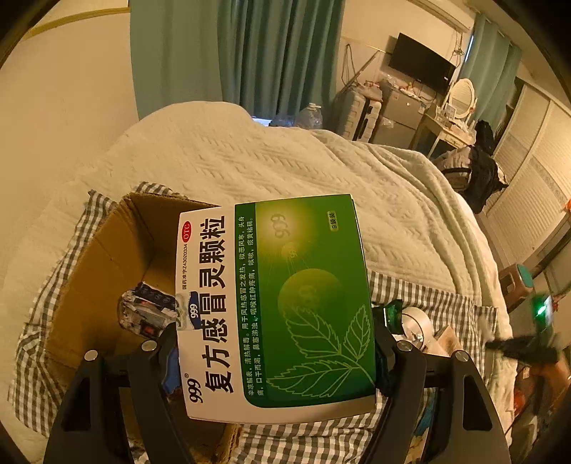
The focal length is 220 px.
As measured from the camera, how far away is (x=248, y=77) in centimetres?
161.7

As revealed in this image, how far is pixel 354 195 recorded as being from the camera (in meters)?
0.51

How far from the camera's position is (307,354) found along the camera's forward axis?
74mm

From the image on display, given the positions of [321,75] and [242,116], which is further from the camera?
[321,75]

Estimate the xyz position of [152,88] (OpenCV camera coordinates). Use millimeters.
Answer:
(-542, -664, 650)

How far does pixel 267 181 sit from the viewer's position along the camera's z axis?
0.47 m

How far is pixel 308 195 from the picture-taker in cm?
47.5

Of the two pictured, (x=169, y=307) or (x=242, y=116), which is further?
(x=242, y=116)

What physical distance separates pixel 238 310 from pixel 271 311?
0.044ft

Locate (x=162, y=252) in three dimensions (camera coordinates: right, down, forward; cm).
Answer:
(-18.9, 1.5, 32.3)

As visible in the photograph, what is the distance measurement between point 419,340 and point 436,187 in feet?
1.63

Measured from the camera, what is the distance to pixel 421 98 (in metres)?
1.47

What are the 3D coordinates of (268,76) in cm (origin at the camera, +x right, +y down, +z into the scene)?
(-9.5, -154.9, 162.1)

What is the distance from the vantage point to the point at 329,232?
9.0 cm

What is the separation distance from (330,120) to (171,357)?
2229 millimetres

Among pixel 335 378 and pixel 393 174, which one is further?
pixel 393 174

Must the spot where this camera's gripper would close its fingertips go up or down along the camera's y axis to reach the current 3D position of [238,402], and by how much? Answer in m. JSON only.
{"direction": "down", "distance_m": 0.027}

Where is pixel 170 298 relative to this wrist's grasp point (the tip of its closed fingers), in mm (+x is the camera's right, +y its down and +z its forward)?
(-156, 46, 153)

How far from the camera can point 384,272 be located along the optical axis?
384 millimetres

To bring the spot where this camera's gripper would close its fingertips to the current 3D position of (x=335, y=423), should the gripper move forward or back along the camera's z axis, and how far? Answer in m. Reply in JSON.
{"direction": "forward", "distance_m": 0.079}

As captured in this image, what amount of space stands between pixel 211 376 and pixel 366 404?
62mm

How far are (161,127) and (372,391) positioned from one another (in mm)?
669

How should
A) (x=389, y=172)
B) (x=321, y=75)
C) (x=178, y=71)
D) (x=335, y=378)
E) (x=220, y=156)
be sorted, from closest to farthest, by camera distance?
(x=335, y=378), (x=220, y=156), (x=389, y=172), (x=178, y=71), (x=321, y=75)

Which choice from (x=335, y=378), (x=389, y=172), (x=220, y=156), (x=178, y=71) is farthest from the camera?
(x=178, y=71)

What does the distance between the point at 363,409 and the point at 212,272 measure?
8.5 cm

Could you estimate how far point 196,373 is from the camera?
2.89 inches

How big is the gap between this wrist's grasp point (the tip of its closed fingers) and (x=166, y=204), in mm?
201
